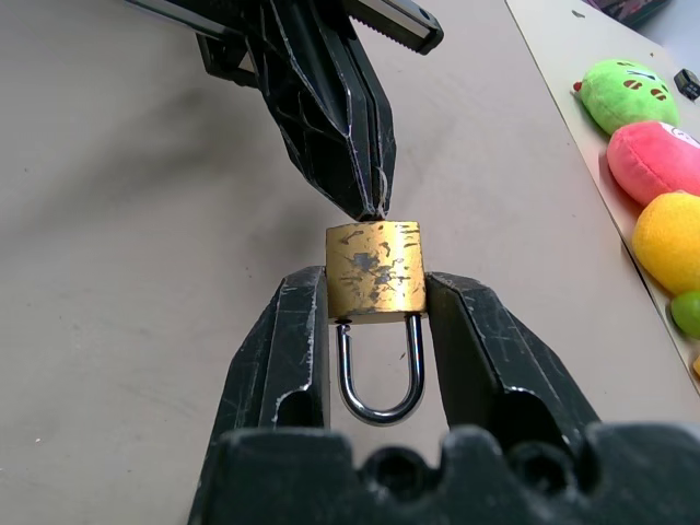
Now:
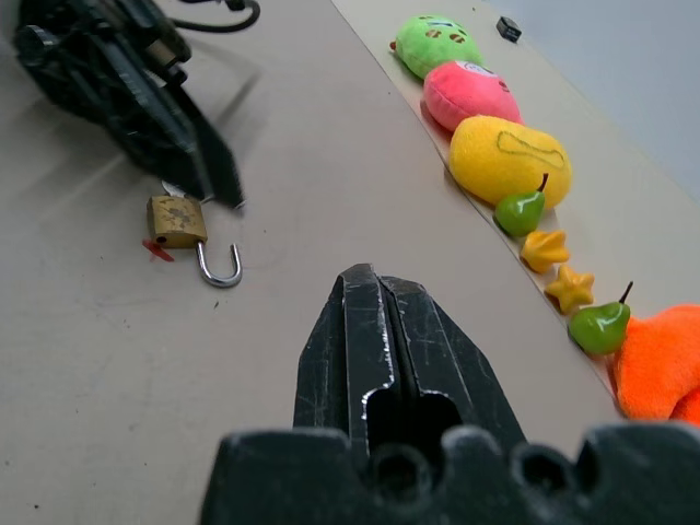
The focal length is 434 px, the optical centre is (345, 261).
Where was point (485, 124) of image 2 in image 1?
[692, 205]
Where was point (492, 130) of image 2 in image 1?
[698, 214]
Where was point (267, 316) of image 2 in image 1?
hidden
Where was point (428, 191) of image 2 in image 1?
[602, 263]
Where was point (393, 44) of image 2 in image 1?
[578, 84]
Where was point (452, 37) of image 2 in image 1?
[653, 92]
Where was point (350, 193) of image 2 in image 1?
[526, 249]
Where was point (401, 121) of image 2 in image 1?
[579, 176]
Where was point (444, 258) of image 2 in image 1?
[613, 346]
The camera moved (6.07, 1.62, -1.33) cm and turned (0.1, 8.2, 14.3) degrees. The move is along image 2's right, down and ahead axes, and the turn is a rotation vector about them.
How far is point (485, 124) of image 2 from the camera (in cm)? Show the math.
In image 1: (692, 205)
Lens distortion: small
Without the rotation = (692, 205) rotated by (-0.1, -8.2, -14.3) degrees = (579, 142)
Parallax in x = 579 − 485 = 94 px
Pixels from centre = 579 − 345 = 234 px
Depth = (focal length × move right − pixels from centre × move ahead) / parallax = (434 × 6.07 − 234 × (-1.33)) / 94 = (2634.38 − (-311.22)) / 94 = 2945.6 / 94 = 31.3 cm
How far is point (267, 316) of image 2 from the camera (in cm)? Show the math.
In image 1: hidden, so can't triangulate
Estimated depth ≈ 19.8 cm
